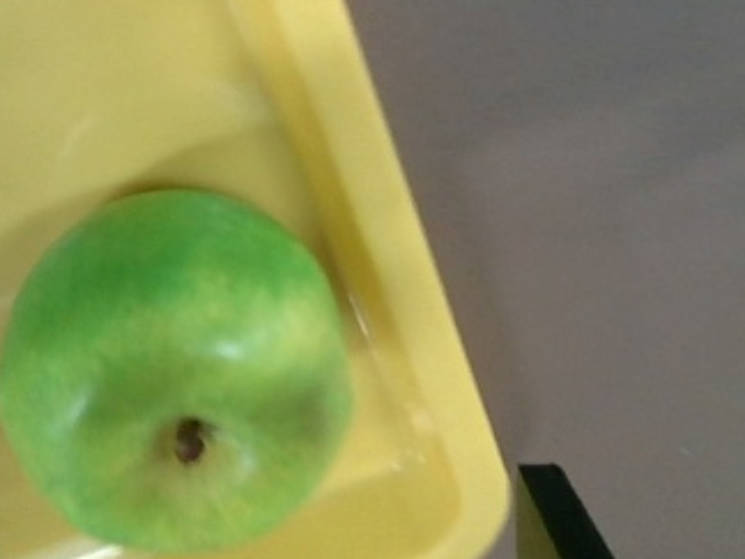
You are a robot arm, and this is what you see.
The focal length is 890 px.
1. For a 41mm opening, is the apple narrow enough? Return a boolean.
false
